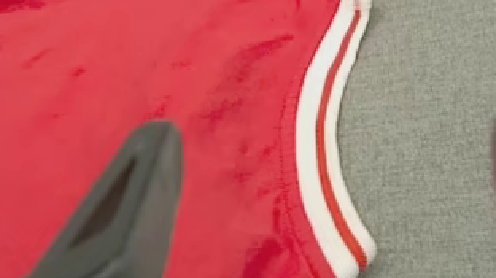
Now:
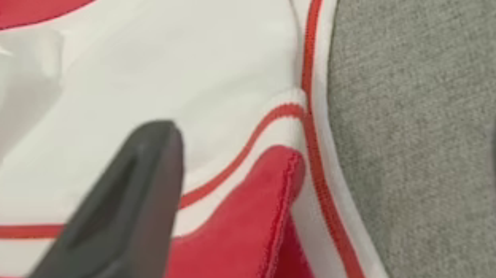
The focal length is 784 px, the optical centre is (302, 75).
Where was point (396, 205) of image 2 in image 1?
[374, 199]
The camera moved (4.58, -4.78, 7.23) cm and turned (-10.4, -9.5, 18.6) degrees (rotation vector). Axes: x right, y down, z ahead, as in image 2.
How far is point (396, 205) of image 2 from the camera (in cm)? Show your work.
Same point in image 1: (374, 199)
Lens distortion: small
Corrected for the turn = (374, 199) rotated by (10.4, 9.5, -18.6) degrees = (519, 8)
Disparity in y = 8 - 205 = -197 px
Pixels from centre = 8 - 75 = -67 px
Depth = (focal length * move down - pixels from centre * move ahead) / disparity = (784 * (-4.78) - (-67) * 7.23) / (-197) = (-3747.52 - (-484.41)) / (-197) = -3263.11 / (-197) = 16.6 cm
